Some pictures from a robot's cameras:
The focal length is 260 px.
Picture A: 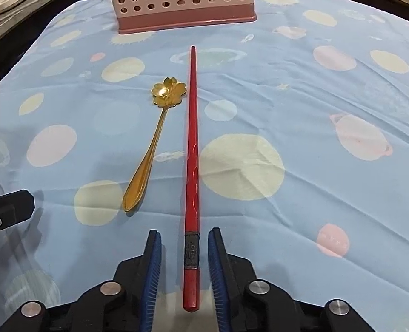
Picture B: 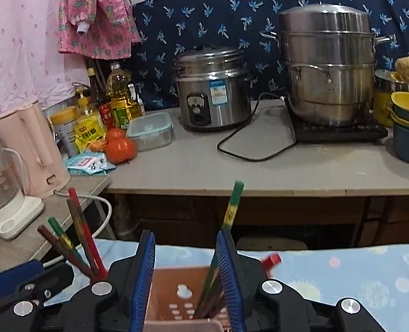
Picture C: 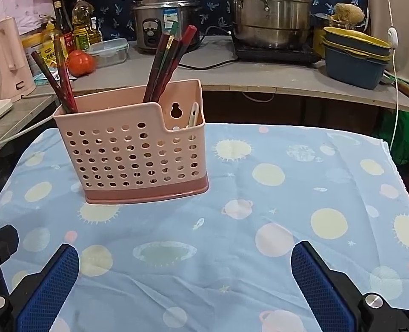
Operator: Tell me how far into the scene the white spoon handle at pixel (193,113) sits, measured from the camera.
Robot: 35.8 cm
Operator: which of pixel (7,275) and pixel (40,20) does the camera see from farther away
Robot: pixel (40,20)
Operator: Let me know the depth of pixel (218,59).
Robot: 82.3 cm
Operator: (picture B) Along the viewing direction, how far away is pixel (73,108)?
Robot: 82.3 cm
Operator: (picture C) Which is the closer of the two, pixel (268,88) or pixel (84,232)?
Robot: pixel (84,232)
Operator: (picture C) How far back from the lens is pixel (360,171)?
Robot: 39.4 cm
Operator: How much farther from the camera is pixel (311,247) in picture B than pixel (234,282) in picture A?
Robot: 89.5 cm
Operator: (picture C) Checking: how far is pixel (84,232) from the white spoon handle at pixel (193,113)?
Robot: 22.1 cm
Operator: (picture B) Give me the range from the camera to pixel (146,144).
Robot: 80.3 cm
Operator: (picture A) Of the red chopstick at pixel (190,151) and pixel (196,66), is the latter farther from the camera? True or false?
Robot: true
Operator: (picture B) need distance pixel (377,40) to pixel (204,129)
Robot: 62.2 cm
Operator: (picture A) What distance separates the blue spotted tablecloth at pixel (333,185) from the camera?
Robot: 14.8 cm
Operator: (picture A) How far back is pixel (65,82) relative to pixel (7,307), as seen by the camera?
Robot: 13.9 cm
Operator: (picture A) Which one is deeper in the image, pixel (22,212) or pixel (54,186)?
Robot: pixel (54,186)
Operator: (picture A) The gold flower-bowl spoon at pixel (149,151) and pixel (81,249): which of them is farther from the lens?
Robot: the gold flower-bowl spoon at pixel (149,151)
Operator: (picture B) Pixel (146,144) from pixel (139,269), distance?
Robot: 73.8 cm
